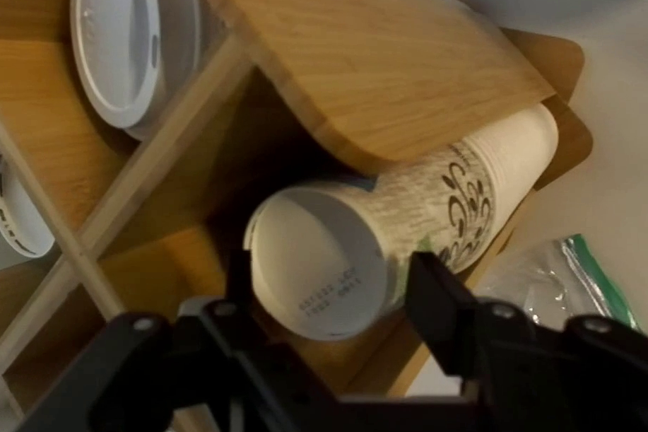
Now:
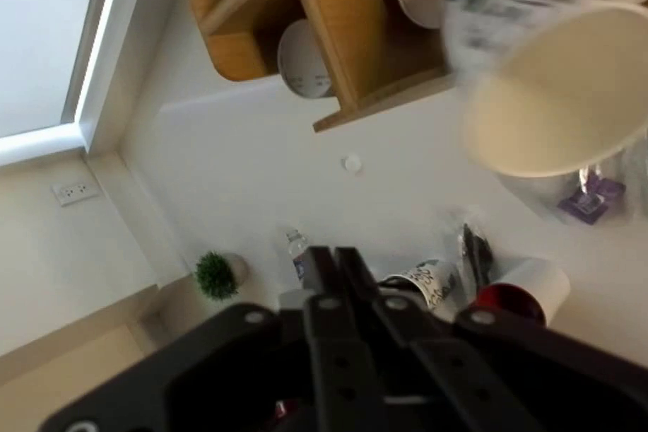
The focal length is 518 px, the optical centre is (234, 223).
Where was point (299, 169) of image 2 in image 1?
hidden
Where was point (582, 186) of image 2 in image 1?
hidden
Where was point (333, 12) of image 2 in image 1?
hidden
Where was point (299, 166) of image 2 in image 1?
hidden
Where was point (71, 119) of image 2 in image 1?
out of view
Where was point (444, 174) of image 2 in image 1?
hidden
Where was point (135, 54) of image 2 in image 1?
hidden
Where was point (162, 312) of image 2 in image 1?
out of view
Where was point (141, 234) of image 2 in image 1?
out of view
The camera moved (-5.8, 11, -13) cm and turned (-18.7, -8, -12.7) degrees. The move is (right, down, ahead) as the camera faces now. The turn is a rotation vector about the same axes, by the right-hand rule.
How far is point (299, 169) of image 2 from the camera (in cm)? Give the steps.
In image 1: hidden, so can't triangulate
Estimated depth: about 100.0 cm
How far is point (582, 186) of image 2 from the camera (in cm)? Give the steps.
In image 1: hidden, so can't triangulate
Estimated depth: about 63.9 cm
